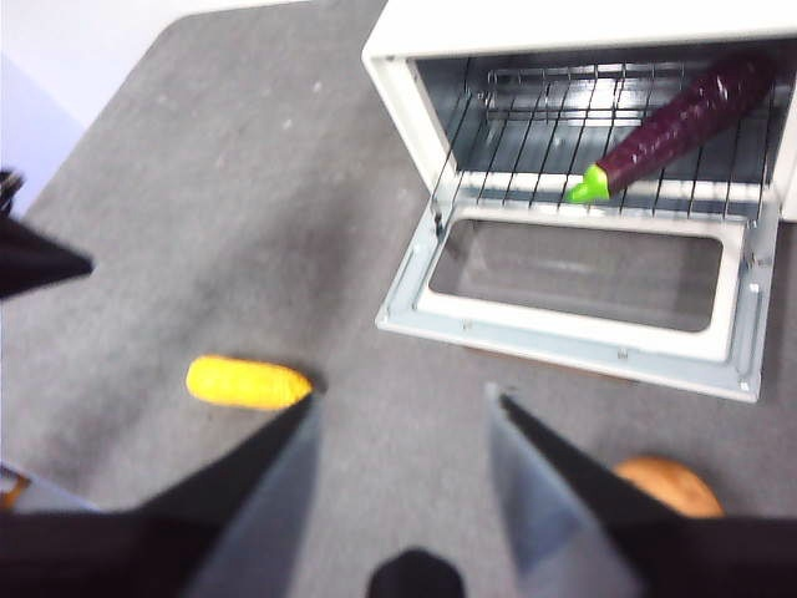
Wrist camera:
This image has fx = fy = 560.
Query: right or left: which way should the yellow corn cob be moved, in this photo, to come into line with the gripper?
a: left
b: right
Result: b
Query: Would reaching the eggplant require the gripper fingertips to move farther than 910 millimeters in a straight line?
a: No
b: Yes
Result: a
Query: Down or up in the picture: which way must the eggplant go to end up at the yellow corn cob?
a: down
b: up
Result: a
